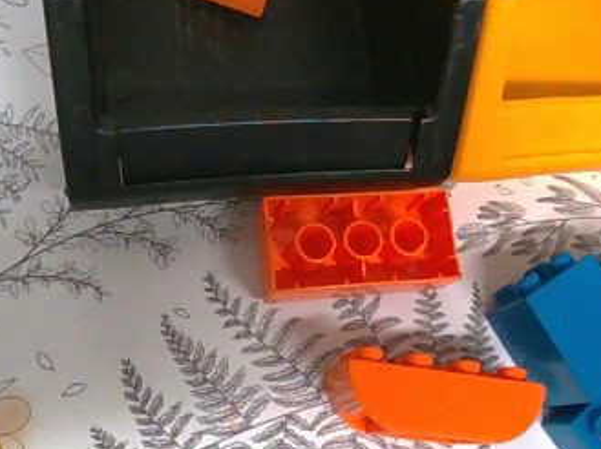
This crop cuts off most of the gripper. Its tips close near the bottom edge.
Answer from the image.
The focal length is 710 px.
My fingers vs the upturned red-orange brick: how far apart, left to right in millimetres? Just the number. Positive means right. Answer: 4
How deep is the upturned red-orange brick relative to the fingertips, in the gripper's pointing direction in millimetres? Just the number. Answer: 135
